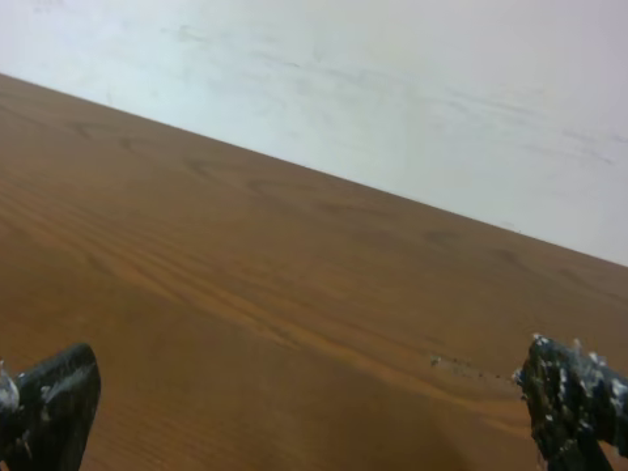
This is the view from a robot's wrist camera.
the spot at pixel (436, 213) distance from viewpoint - 0.58 metres
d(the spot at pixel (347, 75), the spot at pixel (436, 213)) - 0.22 metres
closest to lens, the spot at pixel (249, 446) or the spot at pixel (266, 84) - the spot at pixel (249, 446)
